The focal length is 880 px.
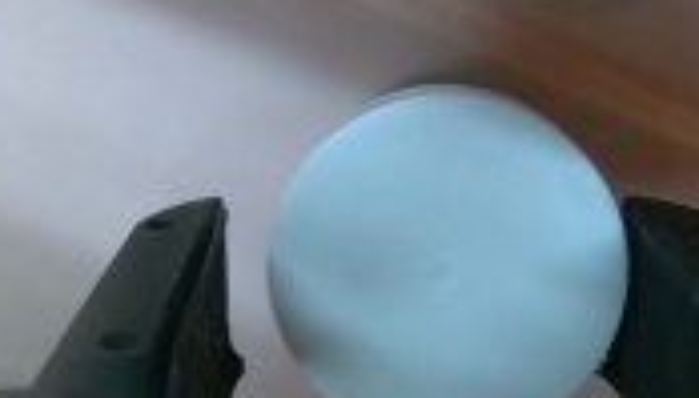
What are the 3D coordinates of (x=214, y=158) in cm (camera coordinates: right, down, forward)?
(-2.4, -0.7, 15.5)

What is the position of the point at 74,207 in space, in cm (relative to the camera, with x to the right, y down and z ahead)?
(-5.0, 0.2, 15.9)

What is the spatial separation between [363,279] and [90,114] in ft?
0.279

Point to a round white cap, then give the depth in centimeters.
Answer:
[447,263], 8.9 centimeters

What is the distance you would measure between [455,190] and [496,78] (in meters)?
0.064

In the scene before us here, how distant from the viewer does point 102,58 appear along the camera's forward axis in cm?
15.4

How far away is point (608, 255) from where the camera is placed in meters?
0.089

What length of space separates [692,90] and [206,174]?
0.275ft

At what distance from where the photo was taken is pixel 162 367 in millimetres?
73

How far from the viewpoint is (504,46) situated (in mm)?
146

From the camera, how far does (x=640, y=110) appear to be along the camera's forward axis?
146 mm

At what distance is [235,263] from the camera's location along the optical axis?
6.19 inches

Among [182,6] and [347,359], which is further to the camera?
[182,6]

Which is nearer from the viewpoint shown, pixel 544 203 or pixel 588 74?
pixel 544 203

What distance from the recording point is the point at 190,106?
154 millimetres

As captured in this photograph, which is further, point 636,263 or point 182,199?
point 182,199

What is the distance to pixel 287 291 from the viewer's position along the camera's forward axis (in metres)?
0.090
